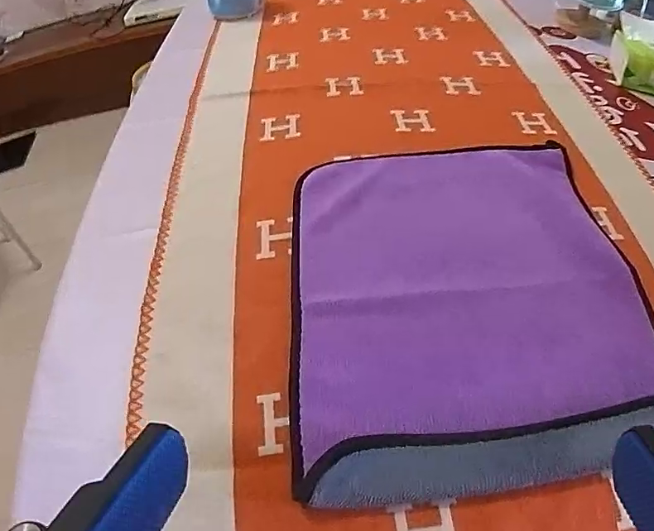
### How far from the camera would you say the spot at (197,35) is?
That's 77.4 cm.

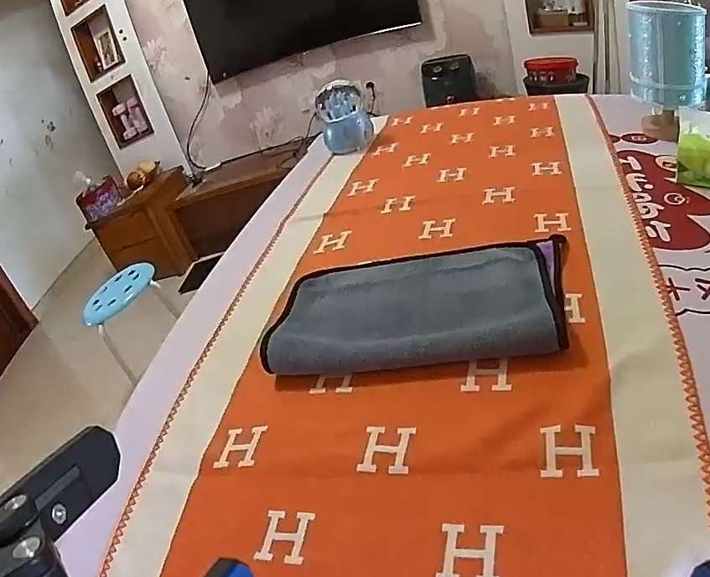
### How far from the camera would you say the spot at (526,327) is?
That's 42.9 cm.

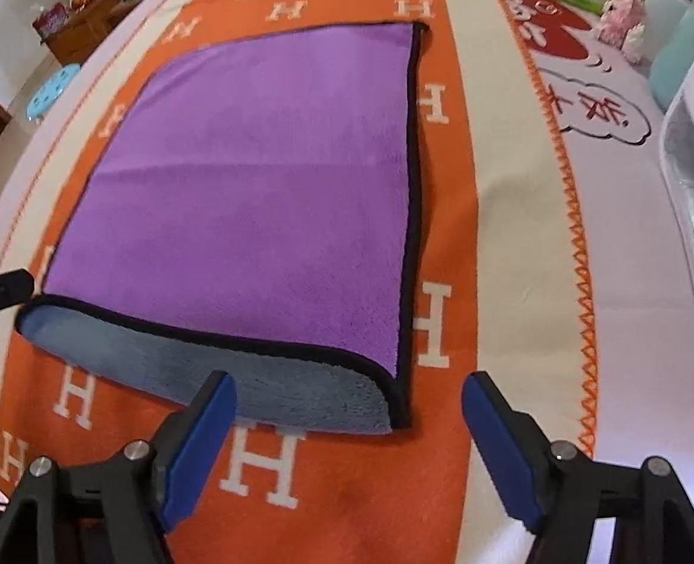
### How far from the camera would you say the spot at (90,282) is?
That's 22.3 cm.

